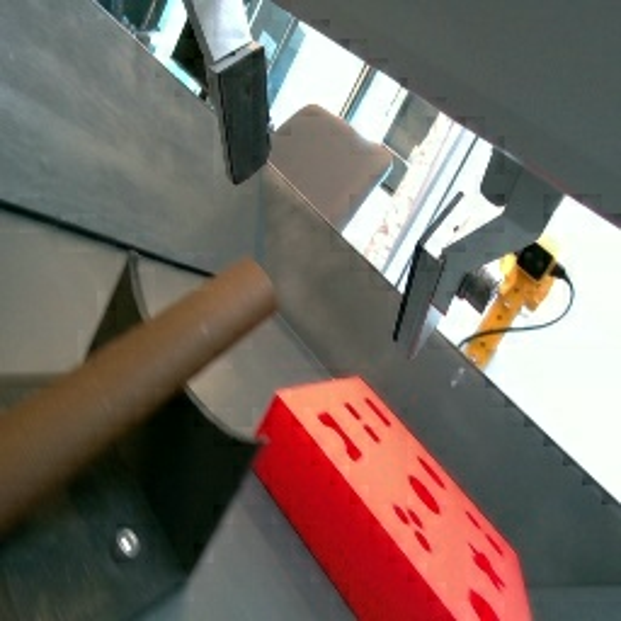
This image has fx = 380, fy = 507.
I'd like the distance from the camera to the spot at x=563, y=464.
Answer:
49 cm
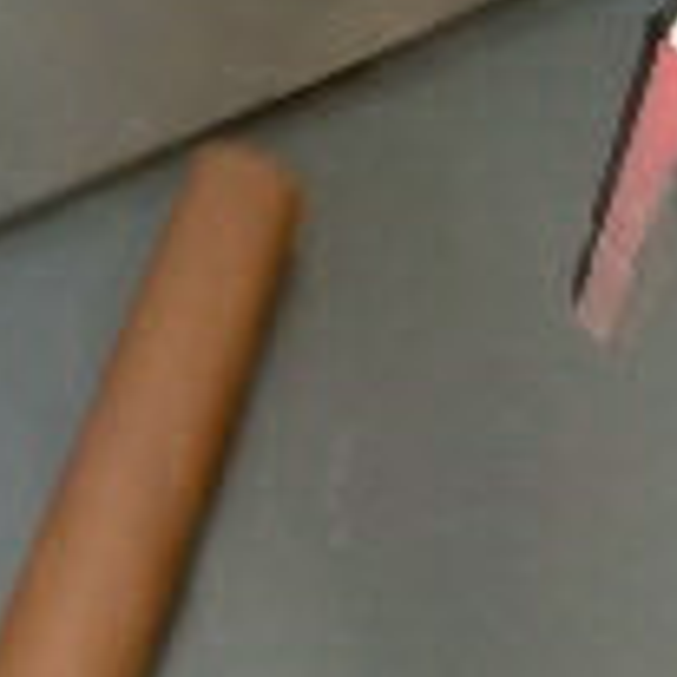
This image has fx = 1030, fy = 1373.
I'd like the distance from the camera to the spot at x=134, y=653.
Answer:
23 cm
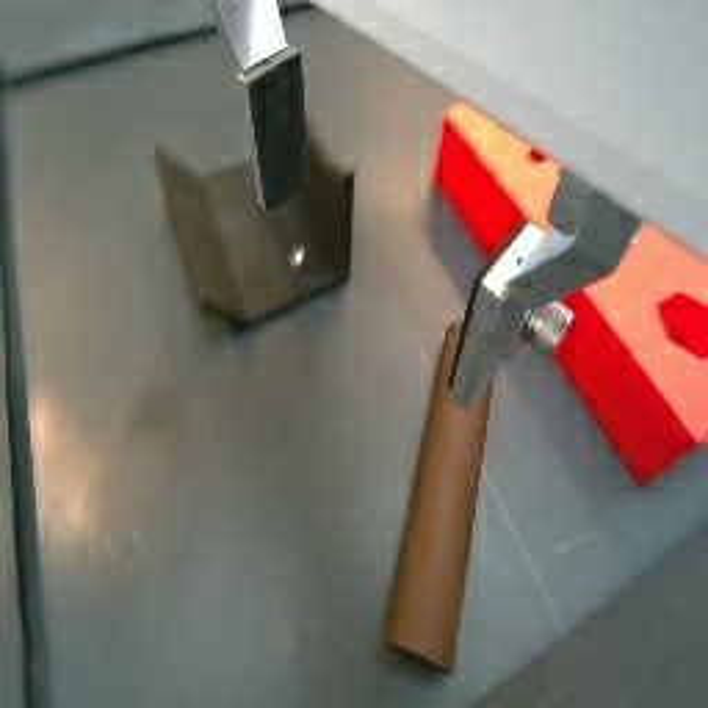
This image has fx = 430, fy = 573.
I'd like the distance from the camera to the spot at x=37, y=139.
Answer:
37 cm
